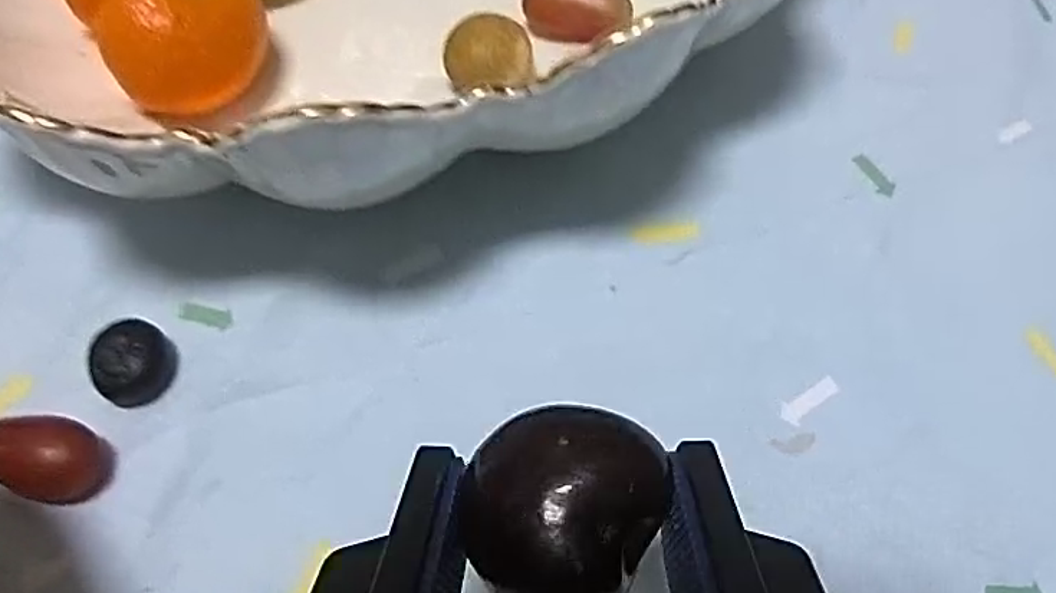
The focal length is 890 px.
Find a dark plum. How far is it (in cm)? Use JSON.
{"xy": [568, 514], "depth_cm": 10.4}
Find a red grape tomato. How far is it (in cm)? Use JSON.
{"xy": [43, 460], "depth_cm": 16.3}
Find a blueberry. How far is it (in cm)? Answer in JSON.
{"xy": [134, 363], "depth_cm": 18.2}
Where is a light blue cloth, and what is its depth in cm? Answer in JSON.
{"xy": [982, 256], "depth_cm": 20.6}
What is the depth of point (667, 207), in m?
0.218
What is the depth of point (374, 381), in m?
0.190
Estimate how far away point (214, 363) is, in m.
0.192
